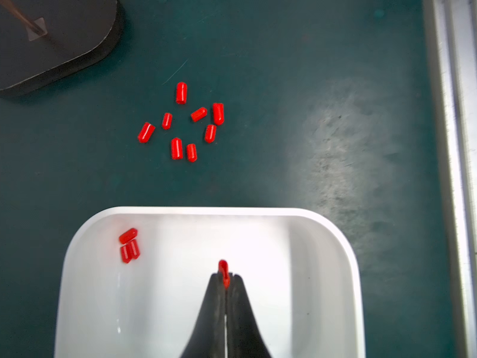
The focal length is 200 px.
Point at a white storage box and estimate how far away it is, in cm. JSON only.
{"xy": [127, 312], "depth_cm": 21.8}
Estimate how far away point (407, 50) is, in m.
0.25
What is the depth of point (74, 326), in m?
0.16
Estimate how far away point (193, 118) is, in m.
0.24
